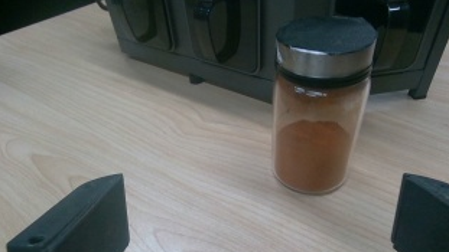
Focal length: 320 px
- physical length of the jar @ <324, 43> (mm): 118
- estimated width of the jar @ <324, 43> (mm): 56
